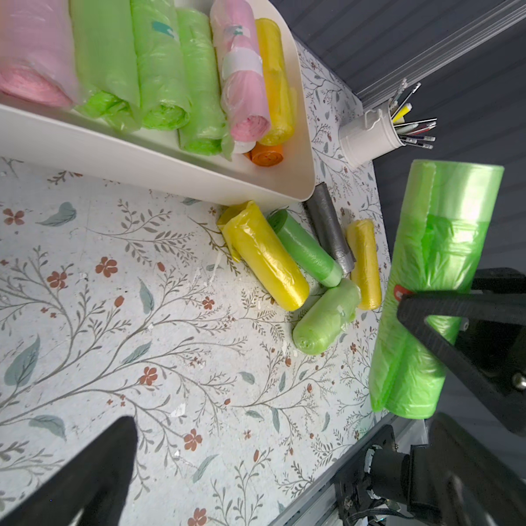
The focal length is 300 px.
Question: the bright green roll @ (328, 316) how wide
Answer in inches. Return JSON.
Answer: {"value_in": 2}

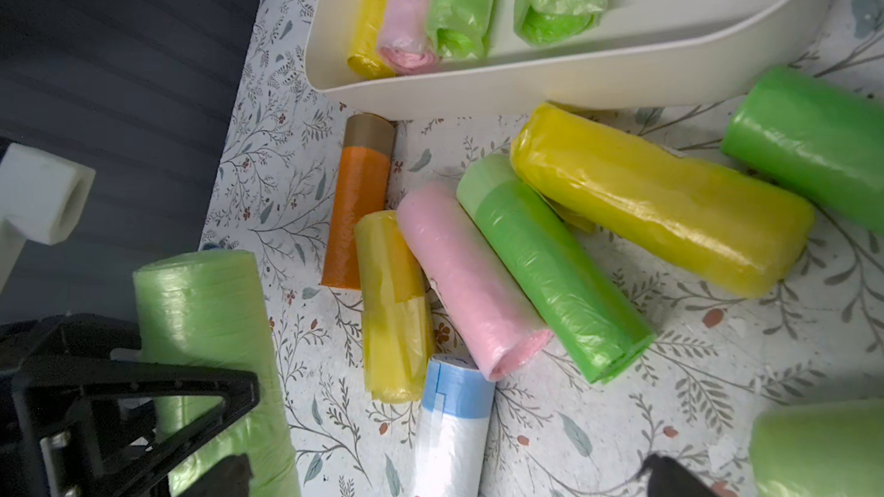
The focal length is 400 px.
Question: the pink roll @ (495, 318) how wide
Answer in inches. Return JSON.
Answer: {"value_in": 2}

